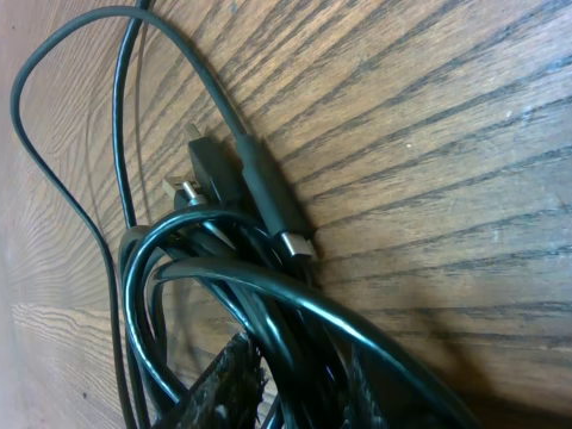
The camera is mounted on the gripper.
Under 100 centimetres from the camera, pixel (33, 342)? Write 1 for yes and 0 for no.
1
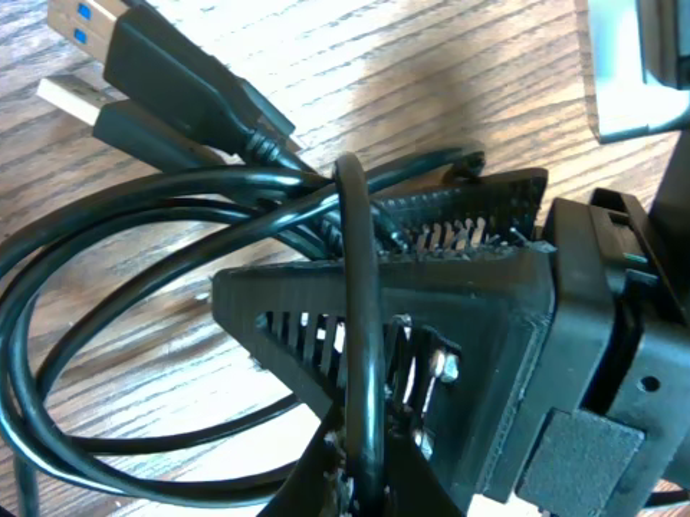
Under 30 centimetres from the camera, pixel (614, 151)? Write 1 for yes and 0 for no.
1
